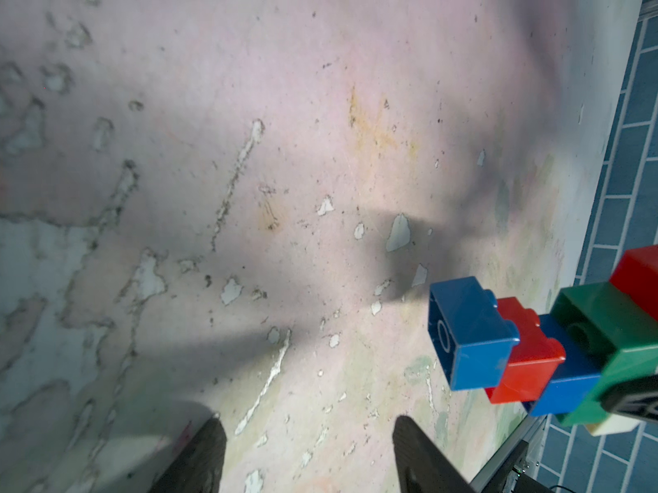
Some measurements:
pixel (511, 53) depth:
20.4 centimetres
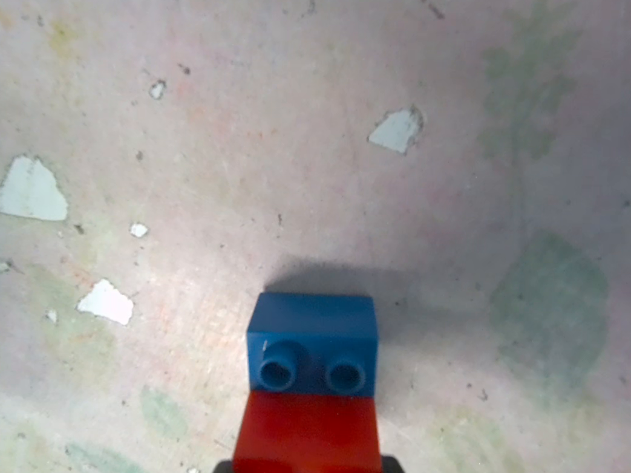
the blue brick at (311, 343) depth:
9.7 centimetres
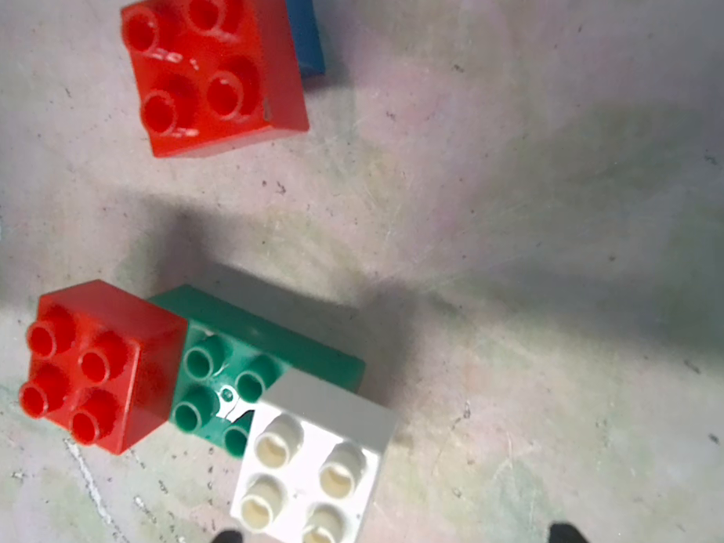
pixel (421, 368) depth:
15.5 centimetres
